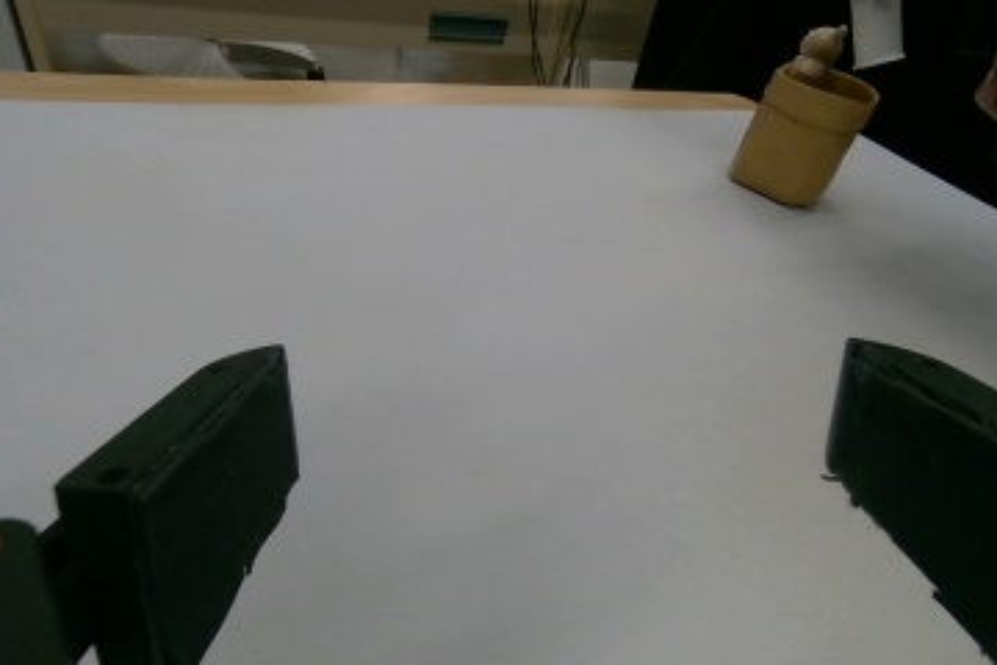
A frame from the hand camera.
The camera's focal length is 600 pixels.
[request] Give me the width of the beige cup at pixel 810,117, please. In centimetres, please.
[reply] Roughly 6.0 centimetres.
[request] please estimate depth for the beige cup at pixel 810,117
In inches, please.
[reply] Roughly 14.8 inches.
